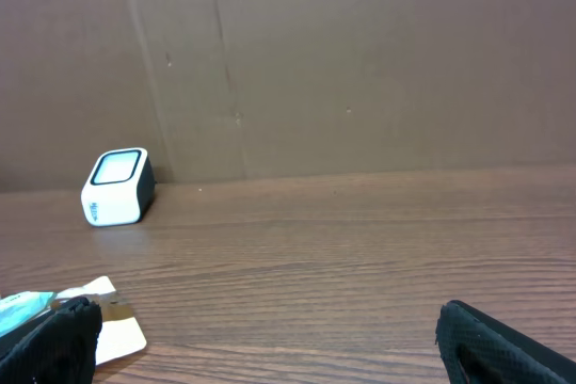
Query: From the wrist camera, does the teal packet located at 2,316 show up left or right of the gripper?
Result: left
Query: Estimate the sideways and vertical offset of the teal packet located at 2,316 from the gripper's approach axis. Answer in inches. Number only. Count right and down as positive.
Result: (-9.8, 6.4)
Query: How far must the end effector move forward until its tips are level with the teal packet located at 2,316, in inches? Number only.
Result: 6.4
